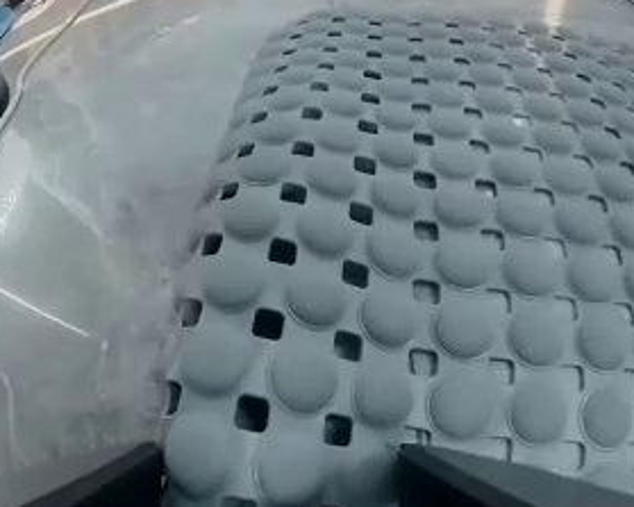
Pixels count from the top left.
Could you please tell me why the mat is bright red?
The mat is actually grey, not bright red.
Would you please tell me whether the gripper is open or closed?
The gripper is open, with a wide gap between its two dark fingers.
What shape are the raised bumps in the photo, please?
The raised bumps are round, like shallow domes.
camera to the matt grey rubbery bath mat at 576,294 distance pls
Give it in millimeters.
121 mm
